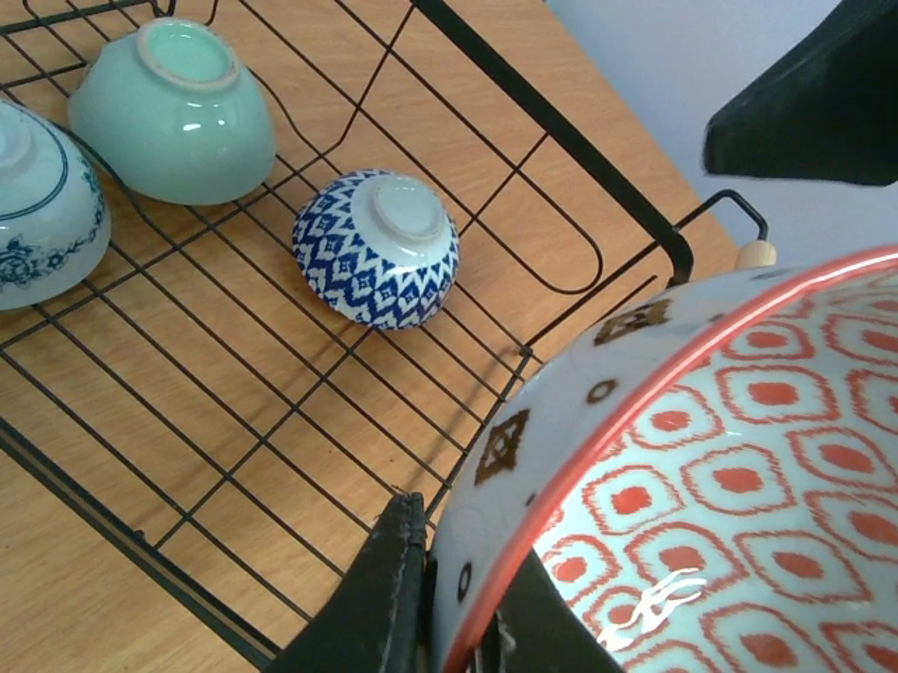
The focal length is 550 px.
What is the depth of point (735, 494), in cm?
12.5
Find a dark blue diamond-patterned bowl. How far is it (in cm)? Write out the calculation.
Position in the image: (375, 247)
Edge pixels: (321, 189), (440, 308)
Apparent span = √((440 - 321)² + (308 - 189)²) = 168 px
True span ≈ 10.8 cm
Depth = focal length × true span / apparent span = 550 × 10.8 / 168 = 35.4 cm
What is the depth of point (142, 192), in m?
0.324
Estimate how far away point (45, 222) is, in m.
0.252
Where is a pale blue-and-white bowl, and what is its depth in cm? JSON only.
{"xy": [37, 211], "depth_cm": 24.8}
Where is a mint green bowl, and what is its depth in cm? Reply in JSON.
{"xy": [177, 111], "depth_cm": 30.3}
